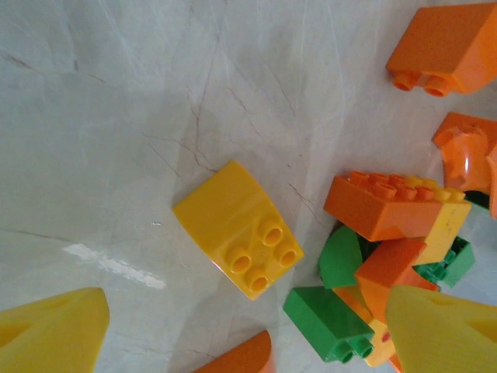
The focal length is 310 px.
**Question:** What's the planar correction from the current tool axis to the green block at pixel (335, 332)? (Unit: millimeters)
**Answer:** right 45 millimeters, down 58 millimeters

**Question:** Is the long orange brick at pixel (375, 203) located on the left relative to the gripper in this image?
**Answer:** no

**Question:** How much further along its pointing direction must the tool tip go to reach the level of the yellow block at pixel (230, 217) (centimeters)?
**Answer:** 3 centimeters

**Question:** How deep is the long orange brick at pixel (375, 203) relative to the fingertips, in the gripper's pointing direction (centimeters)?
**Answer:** 5 centimeters

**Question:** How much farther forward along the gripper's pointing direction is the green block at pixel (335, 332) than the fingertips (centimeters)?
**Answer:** 4 centimeters

